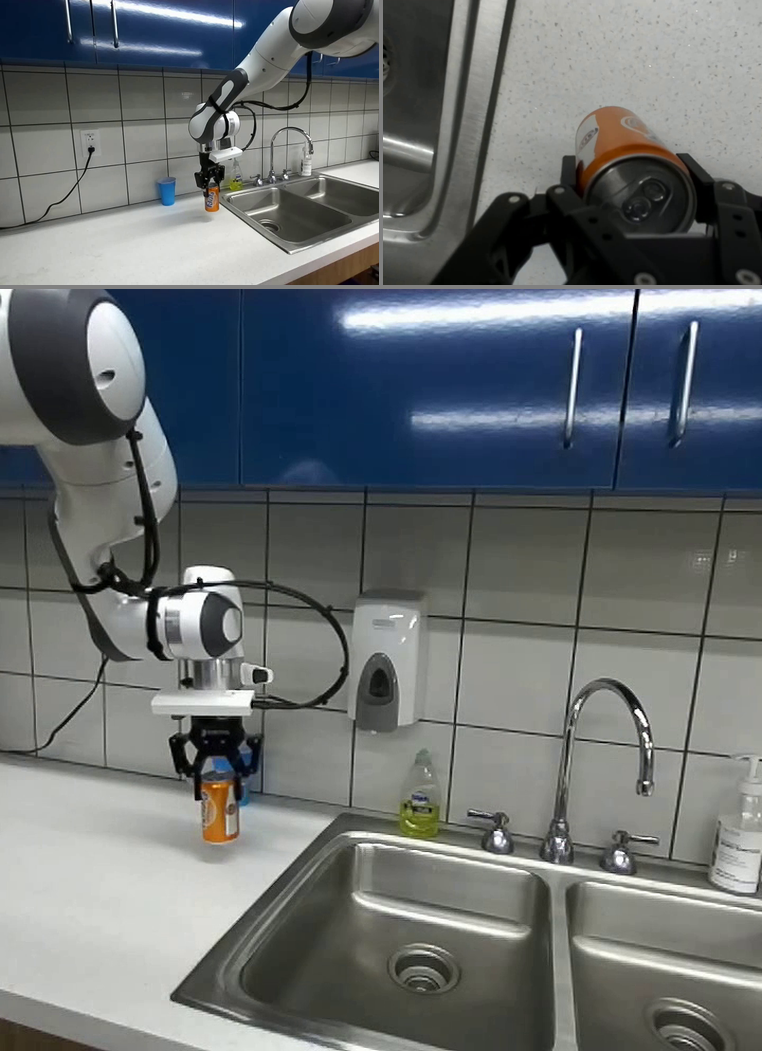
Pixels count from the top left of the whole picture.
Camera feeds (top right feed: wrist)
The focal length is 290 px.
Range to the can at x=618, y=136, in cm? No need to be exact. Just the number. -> 15
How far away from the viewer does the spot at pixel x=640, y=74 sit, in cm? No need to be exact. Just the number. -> 26
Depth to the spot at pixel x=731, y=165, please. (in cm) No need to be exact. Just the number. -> 28
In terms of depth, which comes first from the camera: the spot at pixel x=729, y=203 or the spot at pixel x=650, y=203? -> spot at pixel x=729, y=203
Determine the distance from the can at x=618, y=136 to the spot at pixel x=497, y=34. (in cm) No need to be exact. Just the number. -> 15
